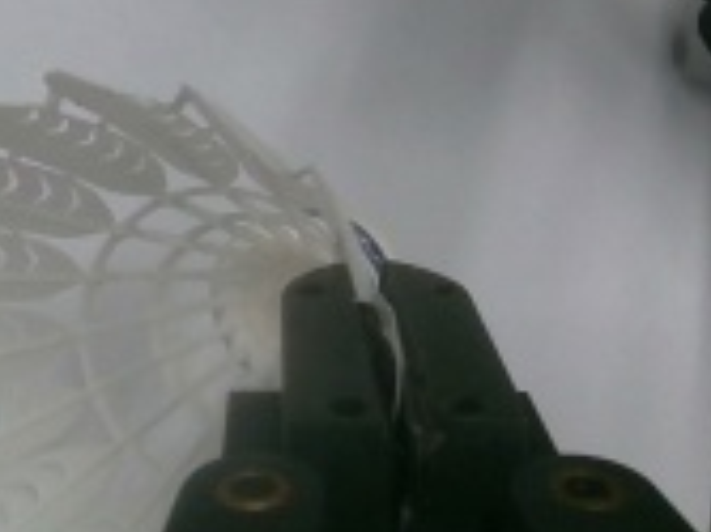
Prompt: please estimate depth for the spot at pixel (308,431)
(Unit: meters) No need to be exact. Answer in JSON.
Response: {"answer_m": 0.08}

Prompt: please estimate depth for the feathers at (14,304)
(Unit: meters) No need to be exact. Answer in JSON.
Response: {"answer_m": 0.14}

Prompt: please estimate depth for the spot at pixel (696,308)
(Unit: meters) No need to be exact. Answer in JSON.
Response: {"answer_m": 0.22}

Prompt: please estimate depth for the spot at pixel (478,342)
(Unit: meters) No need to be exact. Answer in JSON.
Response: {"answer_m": 0.09}

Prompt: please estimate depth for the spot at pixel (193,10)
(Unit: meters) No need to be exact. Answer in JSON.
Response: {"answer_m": 0.21}

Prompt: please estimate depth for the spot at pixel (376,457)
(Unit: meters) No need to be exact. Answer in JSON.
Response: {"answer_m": 0.08}

